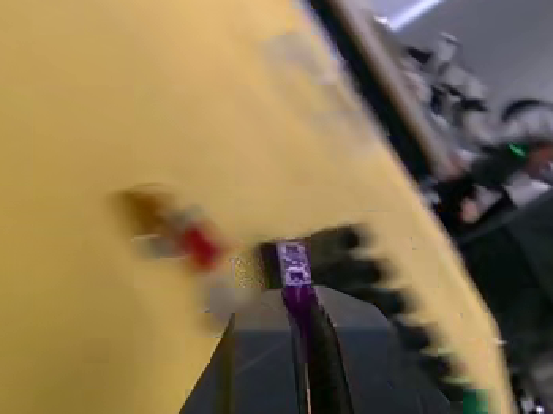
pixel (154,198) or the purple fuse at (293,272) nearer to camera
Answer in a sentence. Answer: Pixel (154,198) and the purple fuse at (293,272) differ in depth, and the closer of them is the purple fuse at (293,272).
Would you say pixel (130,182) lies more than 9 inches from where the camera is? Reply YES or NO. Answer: NO
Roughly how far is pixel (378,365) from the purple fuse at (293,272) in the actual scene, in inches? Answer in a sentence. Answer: Pixel (378,365) and the purple fuse at (293,272) sit about 1.2 inches from each other.
